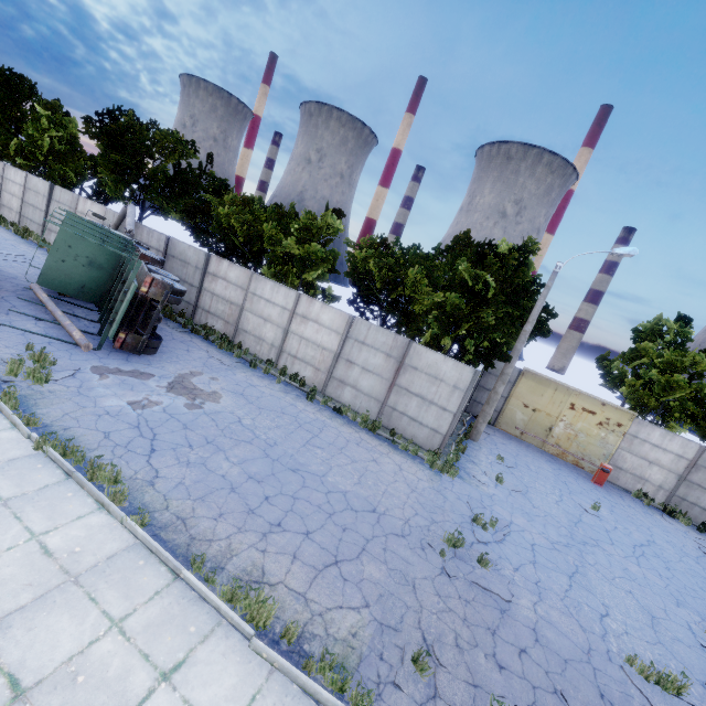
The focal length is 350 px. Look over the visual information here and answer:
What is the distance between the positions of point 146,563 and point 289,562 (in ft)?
7.96

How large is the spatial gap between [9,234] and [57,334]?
54.7 feet

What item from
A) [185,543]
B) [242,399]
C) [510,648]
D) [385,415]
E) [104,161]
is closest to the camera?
[185,543]

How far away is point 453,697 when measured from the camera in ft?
17.8

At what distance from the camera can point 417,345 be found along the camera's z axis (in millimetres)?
13859

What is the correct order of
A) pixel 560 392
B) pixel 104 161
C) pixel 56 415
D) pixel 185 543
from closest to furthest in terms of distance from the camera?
pixel 185 543 < pixel 56 415 < pixel 560 392 < pixel 104 161

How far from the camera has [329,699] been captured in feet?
15.4

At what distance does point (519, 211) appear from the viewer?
262 feet

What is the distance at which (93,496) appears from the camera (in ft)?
21.1

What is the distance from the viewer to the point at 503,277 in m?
17.8

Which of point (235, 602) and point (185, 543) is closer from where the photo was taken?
point (235, 602)

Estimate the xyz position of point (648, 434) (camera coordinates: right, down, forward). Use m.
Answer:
(15.09, 4.15, 18.05)

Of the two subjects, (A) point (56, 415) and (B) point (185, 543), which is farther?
(A) point (56, 415)

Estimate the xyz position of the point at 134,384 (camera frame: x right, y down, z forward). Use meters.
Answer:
(-6.62, 0.95, 10.66)

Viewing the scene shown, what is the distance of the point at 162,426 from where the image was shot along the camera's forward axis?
9.23m

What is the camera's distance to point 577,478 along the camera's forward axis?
1758 centimetres

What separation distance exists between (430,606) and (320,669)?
2.79 m

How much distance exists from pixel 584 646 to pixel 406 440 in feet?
25.5

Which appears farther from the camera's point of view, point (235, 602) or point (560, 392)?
point (560, 392)

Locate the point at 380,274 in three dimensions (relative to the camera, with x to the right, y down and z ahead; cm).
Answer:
(134, -391, 1748)

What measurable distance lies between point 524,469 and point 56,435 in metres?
16.8

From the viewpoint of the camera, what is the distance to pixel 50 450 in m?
6.93

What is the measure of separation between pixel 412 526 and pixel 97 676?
6.70m
